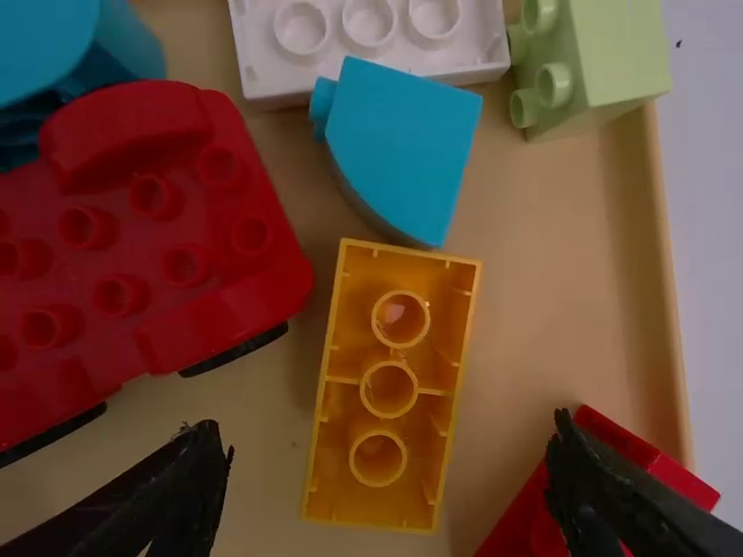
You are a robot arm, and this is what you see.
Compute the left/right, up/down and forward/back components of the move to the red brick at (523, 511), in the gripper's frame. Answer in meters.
0.039 to the right, then 0.041 down, then 0.016 forward

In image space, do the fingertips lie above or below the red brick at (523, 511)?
above

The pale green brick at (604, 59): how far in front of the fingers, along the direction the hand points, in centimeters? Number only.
3.8

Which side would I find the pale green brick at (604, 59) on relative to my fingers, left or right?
right

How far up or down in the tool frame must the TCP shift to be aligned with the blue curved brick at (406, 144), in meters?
0.057 up

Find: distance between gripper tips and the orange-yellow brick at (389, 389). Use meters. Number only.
0.017

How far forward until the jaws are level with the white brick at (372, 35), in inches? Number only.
2.3

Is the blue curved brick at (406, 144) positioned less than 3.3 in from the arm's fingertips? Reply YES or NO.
YES

